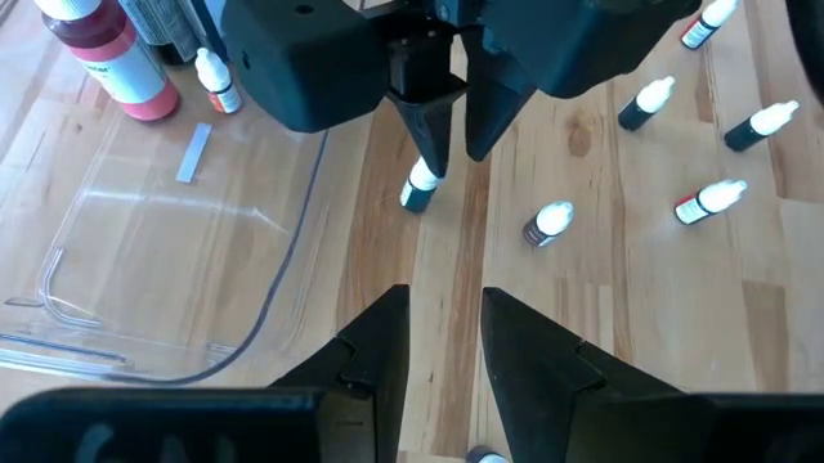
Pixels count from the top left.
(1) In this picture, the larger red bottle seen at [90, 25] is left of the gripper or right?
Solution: Left, no doubt.
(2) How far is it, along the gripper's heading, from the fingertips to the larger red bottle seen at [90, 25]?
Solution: About 142 mm, forward only.
